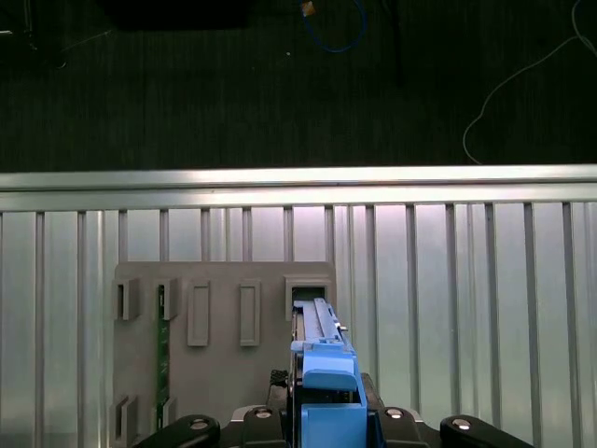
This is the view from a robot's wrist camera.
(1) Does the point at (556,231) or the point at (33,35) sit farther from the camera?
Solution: the point at (33,35)
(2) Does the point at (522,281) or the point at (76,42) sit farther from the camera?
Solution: the point at (76,42)
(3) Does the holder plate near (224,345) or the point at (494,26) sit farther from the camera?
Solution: the point at (494,26)
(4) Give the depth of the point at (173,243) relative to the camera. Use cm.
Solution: 35.2cm
